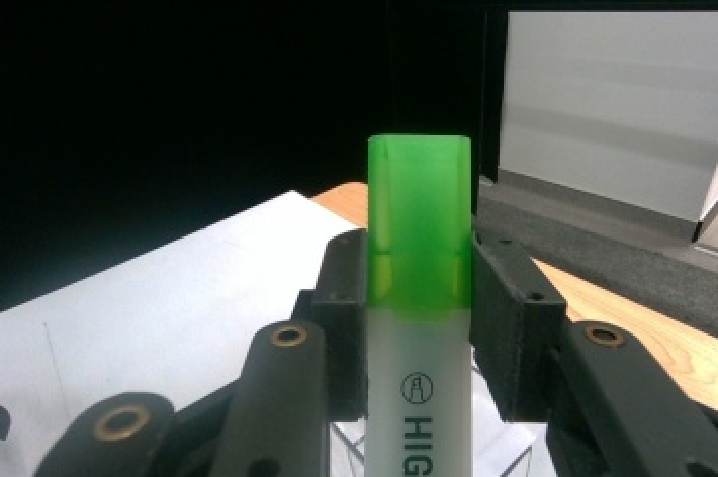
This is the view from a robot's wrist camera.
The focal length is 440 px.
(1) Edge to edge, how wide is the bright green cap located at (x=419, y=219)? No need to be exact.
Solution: about 2cm
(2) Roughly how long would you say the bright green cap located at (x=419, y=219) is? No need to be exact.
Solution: about 4cm
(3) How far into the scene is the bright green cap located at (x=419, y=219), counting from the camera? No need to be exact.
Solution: about 9cm
